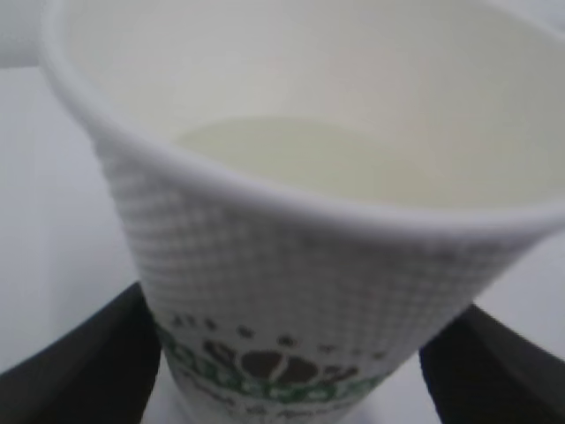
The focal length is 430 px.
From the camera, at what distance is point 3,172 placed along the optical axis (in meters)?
0.208

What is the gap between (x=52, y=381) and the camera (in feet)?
0.221

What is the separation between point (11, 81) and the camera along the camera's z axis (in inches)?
10.20

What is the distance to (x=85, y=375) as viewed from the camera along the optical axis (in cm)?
7.1

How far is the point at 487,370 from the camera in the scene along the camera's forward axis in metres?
0.074

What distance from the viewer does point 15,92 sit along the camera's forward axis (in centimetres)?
25.2
